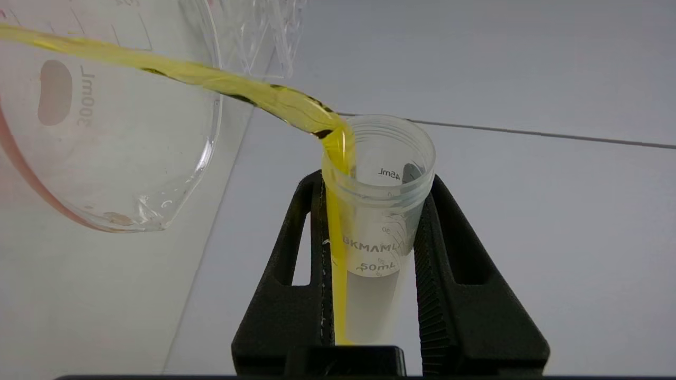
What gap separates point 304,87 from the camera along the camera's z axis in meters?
0.442

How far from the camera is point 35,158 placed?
0.168m

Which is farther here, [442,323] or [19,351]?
[19,351]

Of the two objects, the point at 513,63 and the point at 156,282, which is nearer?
the point at 156,282

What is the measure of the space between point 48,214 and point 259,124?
0.882 ft

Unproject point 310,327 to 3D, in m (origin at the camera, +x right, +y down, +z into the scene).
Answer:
(-0.007, 0.029, 0.074)

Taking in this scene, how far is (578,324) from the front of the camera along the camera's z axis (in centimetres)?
31.7

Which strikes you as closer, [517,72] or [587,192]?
[587,192]

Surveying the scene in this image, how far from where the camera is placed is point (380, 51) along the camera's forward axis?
47.0 centimetres

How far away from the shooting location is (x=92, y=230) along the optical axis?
0.207m

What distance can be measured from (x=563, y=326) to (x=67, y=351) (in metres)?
0.385

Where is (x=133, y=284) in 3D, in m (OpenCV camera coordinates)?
(-0.152, 0.066, 0.251)

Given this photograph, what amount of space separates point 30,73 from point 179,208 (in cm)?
15.5

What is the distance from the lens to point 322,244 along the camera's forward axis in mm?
99

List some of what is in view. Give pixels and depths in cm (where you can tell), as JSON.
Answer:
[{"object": "beaker", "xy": [105, 131]}, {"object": "tube", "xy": [377, 210], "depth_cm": 10.0}]

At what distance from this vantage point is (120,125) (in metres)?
0.220

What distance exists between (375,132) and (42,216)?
0.580 ft

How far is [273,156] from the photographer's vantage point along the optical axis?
399 millimetres
